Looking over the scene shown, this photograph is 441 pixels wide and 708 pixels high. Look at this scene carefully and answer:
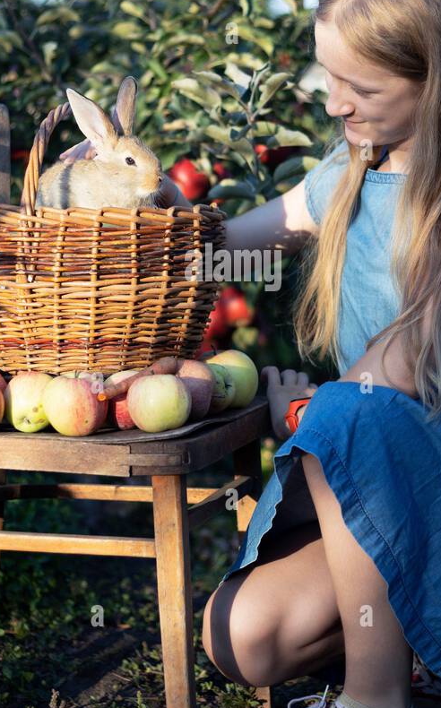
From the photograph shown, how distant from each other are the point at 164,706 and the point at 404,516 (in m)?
0.85

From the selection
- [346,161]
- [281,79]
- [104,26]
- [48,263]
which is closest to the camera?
[48,263]

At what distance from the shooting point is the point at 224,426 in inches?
80.8

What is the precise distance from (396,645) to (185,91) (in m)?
1.57

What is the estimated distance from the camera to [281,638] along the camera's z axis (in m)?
2.20

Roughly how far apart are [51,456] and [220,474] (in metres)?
2.22

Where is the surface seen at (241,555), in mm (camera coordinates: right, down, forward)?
(40, 383, 2233)

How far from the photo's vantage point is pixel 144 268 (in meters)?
1.95

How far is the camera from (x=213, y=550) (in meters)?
3.66

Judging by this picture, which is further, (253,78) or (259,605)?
(253,78)

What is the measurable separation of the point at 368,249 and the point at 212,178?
967 millimetres

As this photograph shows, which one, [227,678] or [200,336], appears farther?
[227,678]

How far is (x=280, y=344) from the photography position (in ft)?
13.2

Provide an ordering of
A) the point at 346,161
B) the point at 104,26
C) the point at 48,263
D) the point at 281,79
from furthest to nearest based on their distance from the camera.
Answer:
the point at 104,26 > the point at 281,79 > the point at 346,161 > the point at 48,263

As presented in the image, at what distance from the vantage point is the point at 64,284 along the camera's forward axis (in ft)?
6.34

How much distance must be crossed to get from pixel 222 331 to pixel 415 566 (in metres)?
1.59

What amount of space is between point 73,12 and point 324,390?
71.5 inches

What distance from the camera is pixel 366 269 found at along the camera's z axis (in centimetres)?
233

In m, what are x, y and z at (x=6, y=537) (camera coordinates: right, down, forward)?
(-0.37, 0.31, 2.01)

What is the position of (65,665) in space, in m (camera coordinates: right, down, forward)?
(-0.36, 0.72, 2.75)

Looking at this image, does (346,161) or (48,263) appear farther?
(346,161)

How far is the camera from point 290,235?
8.33 feet

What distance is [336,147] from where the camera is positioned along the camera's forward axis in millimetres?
2536
